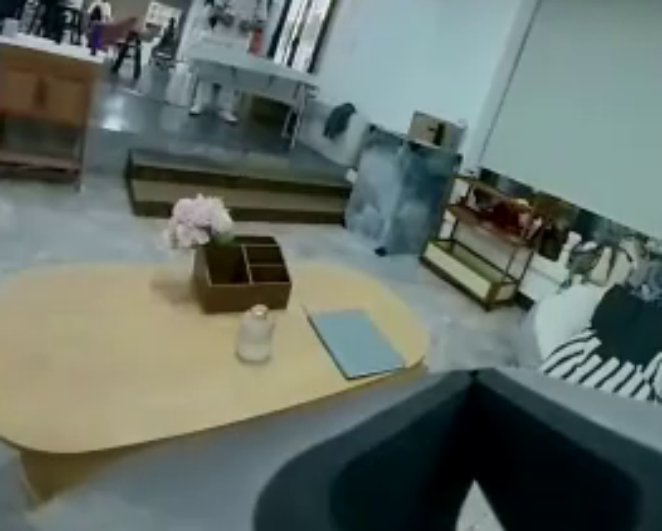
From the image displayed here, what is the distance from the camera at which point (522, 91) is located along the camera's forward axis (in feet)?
6.927

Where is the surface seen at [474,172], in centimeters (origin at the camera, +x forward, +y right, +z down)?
(247.1, 98.4, -63.8)

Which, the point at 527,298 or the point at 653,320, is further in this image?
the point at 527,298

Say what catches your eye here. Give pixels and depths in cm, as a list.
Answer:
- table [127, 368]: 66.2 cm
- jar [252, 333]: 74.7 cm
- dark wooden organiser box [245, 273]: 90.4 cm

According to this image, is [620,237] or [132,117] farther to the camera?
[132,117]

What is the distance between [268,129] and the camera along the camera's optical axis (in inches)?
144.58

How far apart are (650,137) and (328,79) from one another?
2.974 metres

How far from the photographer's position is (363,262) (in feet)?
7.612

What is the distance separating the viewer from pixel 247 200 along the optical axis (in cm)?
246.9

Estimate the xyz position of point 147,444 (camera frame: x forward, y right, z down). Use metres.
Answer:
(0.549, -0.267, 0.255)

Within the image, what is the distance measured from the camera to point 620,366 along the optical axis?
52.78 inches

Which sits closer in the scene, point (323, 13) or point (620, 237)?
point (620, 237)

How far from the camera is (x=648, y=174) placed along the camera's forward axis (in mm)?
1569

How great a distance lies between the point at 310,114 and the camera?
11.688 feet

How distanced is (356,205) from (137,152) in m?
1.468

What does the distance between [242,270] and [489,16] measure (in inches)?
94.15

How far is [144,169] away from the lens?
7.550ft

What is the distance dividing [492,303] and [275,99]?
269.3 cm
